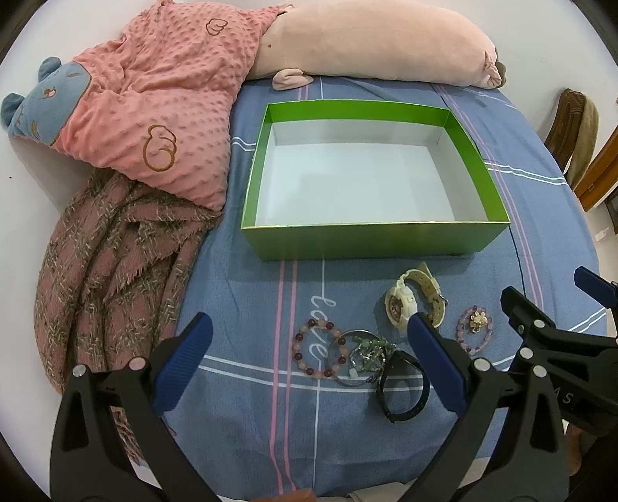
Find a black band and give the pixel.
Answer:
(402,391)

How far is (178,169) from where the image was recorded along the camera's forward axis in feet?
0.73

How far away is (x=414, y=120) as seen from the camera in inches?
11.48

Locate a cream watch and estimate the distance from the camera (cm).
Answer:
(402, 302), 20.1 cm

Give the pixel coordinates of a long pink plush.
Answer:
(371, 41)

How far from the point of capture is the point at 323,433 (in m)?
0.19

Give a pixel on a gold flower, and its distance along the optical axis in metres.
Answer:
(476, 329), 0.215 metres

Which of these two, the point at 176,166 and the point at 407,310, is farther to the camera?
the point at 176,166

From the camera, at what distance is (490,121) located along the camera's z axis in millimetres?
367

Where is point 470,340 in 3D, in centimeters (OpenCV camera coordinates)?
(18.3, 10.3, 21.4)

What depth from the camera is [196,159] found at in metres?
0.24

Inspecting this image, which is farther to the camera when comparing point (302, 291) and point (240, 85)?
point (240, 85)

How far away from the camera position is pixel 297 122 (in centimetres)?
30.6

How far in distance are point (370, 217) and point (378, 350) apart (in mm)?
151

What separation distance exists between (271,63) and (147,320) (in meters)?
0.50

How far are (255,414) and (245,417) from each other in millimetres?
12

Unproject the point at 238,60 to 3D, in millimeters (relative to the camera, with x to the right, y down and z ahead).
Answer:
(-131, -355, 329)

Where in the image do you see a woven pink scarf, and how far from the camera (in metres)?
(106, 279), 0.188 metres

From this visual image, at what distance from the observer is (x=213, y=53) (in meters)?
0.29

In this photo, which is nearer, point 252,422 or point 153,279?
point 252,422

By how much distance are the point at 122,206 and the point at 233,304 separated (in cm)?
17.2

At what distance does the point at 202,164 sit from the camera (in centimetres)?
24.8

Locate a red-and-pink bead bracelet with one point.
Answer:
[309, 349]
